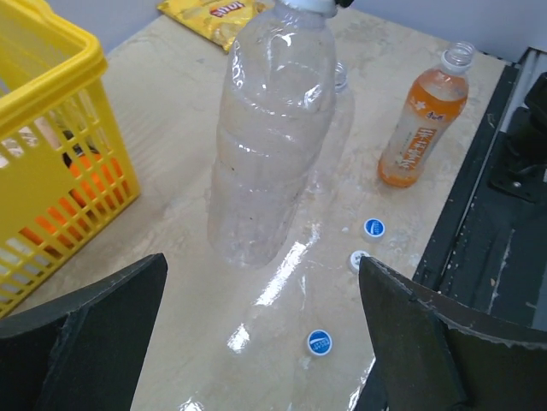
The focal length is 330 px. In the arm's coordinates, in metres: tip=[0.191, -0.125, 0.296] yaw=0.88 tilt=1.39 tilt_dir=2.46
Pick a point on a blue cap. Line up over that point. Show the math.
Blue cap: at (320, 342)
Spot straight below the gripper: (276, 356)
Error right in the picture ≈ 0.051 m
Error up in the picture ≈ 0.014 m
Picture right, in the arm's axes = (cos(yaw), sin(yaw)) = (cos(0.88), sin(0.88)) = (0.637, 0.771)
Picture up, in the arm's axes = (-sin(yaw), cos(yaw)) = (-0.771, 0.637)
Move = error right × picture right + error up × picture up = 0.051 × (0.637, 0.771) + 0.014 × (-0.771, 0.637) = (0.022, 0.048) m
New position = tip + move = (0.191, -0.125) + (0.022, 0.048) = (0.213, -0.077) m
Length of the move = √(0.022² + 0.048²) = 0.053 m
Lined up already (within 0.02 m)? 0.053 ≥ 0.02, so no
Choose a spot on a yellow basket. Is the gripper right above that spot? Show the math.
Yellow basket: at (50, 171)
Spot straight below the gripper: (276, 356)
Error right in the picture ≈ -0.231 m
Error up in the picture ≈ 0.153 m
Picture right, in the arm's axes = (cos(yaw), sin(yaw)) = (cos(0.88), sin(0.88)) = (0.637, 0.771)
Picture up, in the arm's axes = (-sin(yaw), cos(yaw)) = (-0.771, 0.637)
Move = error right × picture right + error up × picture up = -0.231 × (0.637, 0.771) + 0.153 × (-0.771, 0.637) = (-0.265, -0.081) m
New position = tip + move = (0.191, -0.125) + (-0.265, -0.081) = (-0.074, -0.206) m
Length of the move = √((-0.265)² + (-0.081)²) = 0.277 m
Lined up (within 0.02 m)? 0.277 ≥ 0.02, so no
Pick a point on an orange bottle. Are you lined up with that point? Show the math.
Orange bottle: at (423, 128)
Spot straight below the gripper: (276, 356)
Error right in the picture ≈ 0.179 m
Error up in the picture ≈ 0.234 m
Picture right, in the arm's axes = (cos(yaw), sin(yaw)) = (cos(0.88), sin(0.88)) = (0.637, 0.771)
Picture up, in the arm's axes = (-sin(yaw), cos(yaw)) = (-0.771, 0.637)
Move = error right × picture right + error up × picture up = 0.179 × (0.637, 0.771) + 0.234 × (-0.771, 0.637) = (-0.066, 0.287) m
New position = tip + move = (0.191, -0.125) + (-0.066, 0.287) = (0.125, 0.162) m
Length of the move = √((-0.066)² + 0.287²) = 0.294 m
Lined up (within 0.02 m)? 0.294 ≥ 0.02, so no
